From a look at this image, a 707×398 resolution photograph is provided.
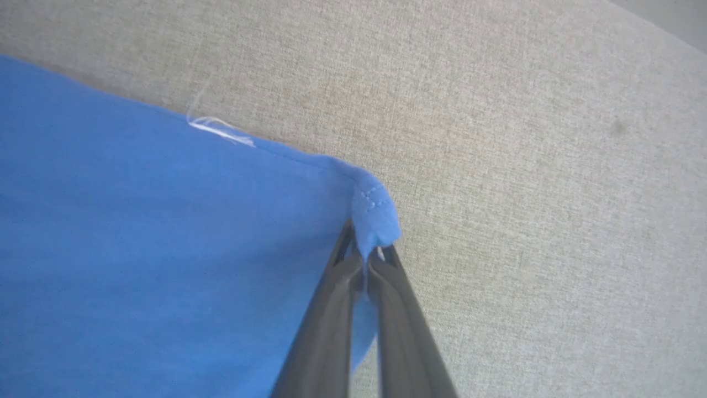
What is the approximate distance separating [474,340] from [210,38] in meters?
0.21

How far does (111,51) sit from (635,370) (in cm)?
35.5

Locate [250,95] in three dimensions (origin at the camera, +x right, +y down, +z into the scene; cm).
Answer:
(-5.0, -5.0, 13.2)

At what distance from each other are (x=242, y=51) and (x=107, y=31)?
65mm

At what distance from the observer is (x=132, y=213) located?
118 mm

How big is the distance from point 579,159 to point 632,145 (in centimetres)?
4.3

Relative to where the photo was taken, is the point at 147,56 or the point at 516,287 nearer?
the point at 147,56

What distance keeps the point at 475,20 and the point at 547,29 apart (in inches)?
1.87

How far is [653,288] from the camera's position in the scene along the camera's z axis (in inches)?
6.54

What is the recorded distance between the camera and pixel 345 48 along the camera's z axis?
0.14 m

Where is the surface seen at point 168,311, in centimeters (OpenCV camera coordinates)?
(-8.4, 5.1, 12.1)

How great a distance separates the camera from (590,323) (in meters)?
0.16

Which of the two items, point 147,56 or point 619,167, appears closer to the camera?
point 147,56

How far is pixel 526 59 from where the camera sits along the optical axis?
0.15 metres

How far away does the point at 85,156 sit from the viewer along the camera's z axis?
0.11 m

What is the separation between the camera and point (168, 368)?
12.0 centimetres

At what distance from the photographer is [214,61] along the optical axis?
13.0 cm

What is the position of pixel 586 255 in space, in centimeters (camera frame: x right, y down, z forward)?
(13.7, 3.3, 15.6)

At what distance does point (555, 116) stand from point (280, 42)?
15.8 centimetres

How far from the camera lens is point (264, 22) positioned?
0.441 ft

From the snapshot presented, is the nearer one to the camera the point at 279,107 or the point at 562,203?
the point at 279,107
